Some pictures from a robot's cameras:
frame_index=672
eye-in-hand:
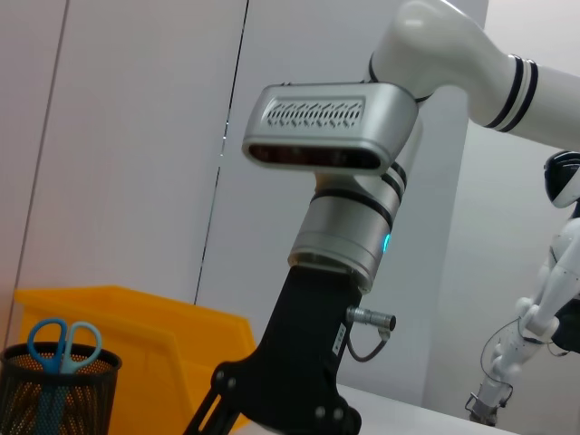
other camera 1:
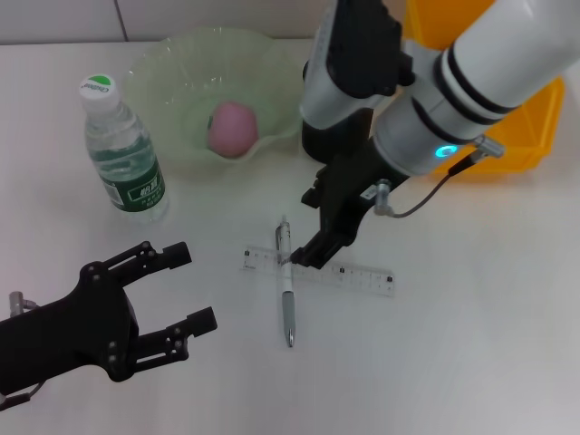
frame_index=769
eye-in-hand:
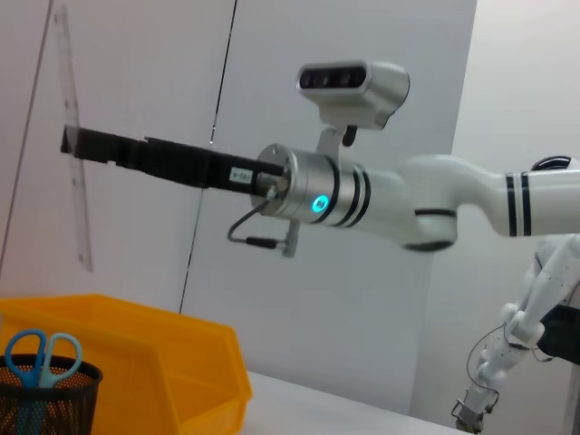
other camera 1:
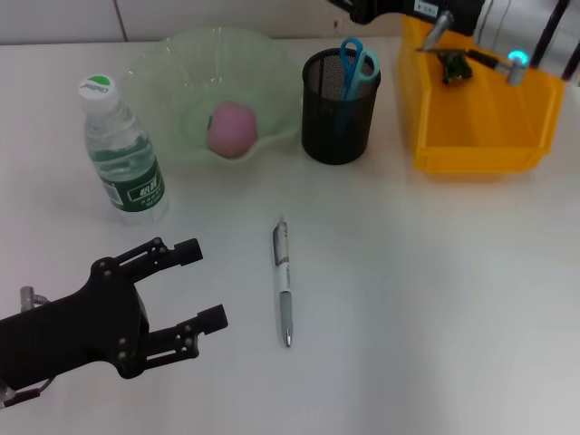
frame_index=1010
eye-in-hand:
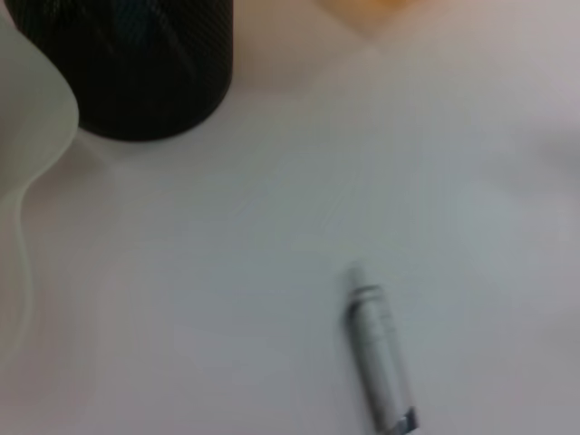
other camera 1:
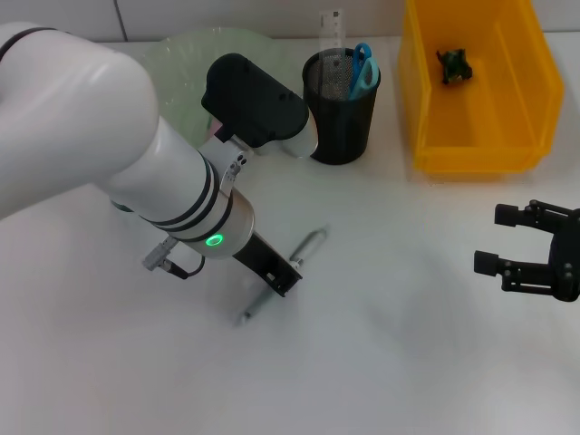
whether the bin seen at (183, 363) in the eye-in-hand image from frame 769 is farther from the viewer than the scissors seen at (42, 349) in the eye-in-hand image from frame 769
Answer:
Yes.
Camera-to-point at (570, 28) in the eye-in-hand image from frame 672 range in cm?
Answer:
230.5
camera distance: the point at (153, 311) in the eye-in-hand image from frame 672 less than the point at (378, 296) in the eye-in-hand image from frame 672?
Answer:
Yes.
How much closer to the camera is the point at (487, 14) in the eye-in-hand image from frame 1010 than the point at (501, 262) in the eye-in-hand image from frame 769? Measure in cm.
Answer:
209.7
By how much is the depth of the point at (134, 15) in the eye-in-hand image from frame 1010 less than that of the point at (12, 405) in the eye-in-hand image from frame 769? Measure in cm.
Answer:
17.8
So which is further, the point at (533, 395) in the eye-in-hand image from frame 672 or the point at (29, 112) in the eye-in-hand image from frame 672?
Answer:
point at (533, 395) in the eye-in-hand image from frame 672
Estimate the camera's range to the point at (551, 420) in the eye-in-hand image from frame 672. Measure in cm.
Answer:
233.9
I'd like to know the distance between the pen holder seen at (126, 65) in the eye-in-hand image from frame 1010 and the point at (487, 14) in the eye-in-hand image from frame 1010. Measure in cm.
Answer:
17.9
